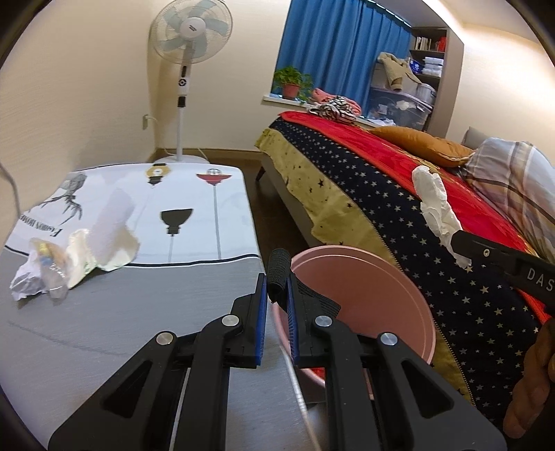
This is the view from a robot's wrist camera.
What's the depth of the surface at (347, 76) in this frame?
I'd estimate 181.6 centimetres.

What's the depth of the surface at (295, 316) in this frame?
I'd estimate 8.4 centimetres.

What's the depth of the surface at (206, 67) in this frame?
I'd estimate 103.1 centimetres.

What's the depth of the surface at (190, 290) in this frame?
I'd estimate 21.5 centimetres.

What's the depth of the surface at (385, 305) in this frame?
I'd estimate 32.7 centimetres.

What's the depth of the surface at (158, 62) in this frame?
I'd estimate 85.0 centimetres.

